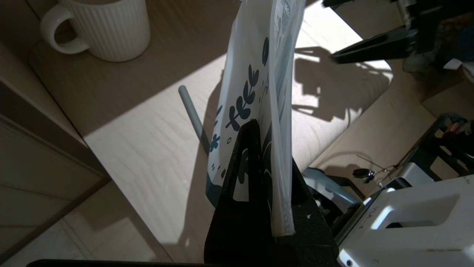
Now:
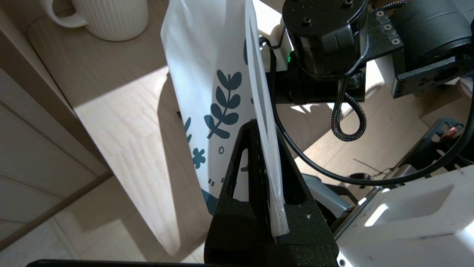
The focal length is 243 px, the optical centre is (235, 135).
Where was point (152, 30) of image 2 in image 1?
[154, 47]
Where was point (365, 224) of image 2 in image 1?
[371, 227]
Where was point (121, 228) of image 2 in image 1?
[129, 226]
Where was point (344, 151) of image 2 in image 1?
[346, 140]
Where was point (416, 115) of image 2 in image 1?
[416, 100]
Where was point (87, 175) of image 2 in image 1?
[92, 176]
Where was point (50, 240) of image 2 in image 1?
[62, 241]
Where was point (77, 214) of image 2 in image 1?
[86, 214]
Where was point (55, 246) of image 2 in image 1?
[67, 246]
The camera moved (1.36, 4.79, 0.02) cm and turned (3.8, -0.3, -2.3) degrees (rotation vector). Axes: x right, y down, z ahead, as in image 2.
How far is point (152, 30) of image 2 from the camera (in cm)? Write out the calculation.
Same point in image 1: (154, 47)
Lens distortion: small
Without the rotation = (154, 47) rotated by (-3.8, 0.3, 2.3) degrees = (160, 62)
Shift in y = 62 - 30 = 32 px
Pixels from centre = 62 - 135 = -73 px
Depth = (focal length * move down - pixels from centre * move ahead) / shift = (243 * 4.79 - (-73) * 0.02) / 32 = (1163.97 - (-1.46)) / 32 = 1165.43 / 32 = 36.4 cm
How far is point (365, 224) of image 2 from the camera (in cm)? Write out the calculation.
Same point in image 1: (371, 227)
Lens distortion: small
Without the rotation = (371, 227) rotated by (-3.8, 0.3, 2.3) degrees = (372, 252)
Shift in y = 252 - 224 = 28 px
Pixels from centre = 252 - 135 = 117 px
Depth = (focal length * move down - pixels from centre * move ahead) / shift = (243 * 4.79 - 117 * 0.02) / 28 = (1163.97 - 2.34) / 28 = 1161.63 / 28 = 41.5 cm
